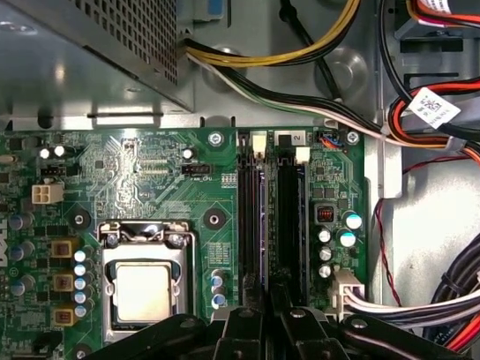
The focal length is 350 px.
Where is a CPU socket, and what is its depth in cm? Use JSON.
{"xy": [149, 278], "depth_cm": 18.4}
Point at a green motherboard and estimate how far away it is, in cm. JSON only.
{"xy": [51, 198], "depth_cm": 18.4}
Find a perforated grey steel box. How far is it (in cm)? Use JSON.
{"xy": [77, 20], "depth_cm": 7.3}
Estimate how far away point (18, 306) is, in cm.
19.4
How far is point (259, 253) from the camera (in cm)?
17.0
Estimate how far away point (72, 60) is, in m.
0.084
